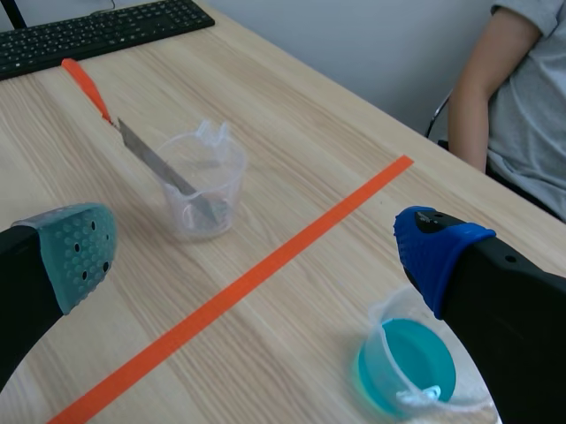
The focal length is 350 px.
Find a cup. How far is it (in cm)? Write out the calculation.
Pixel: (209, 161)
Edge pixels: (191, 132), (223, 231)
Apparent span = sqrt((223 - 191)^2 + (231 - 132)^2) = 104 px
Real span ≈ 11.5 cm
Distance = focal length * real span / apparent span = 350 * 11.5 / 104 = 38.7 cm
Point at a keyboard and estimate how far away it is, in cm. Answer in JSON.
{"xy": [32, 49], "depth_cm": 57.4}
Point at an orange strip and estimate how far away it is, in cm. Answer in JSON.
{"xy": [133, 371], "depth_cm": 30.4}
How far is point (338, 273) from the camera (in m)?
0.385
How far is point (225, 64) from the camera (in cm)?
63.3
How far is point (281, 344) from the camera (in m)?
0.331
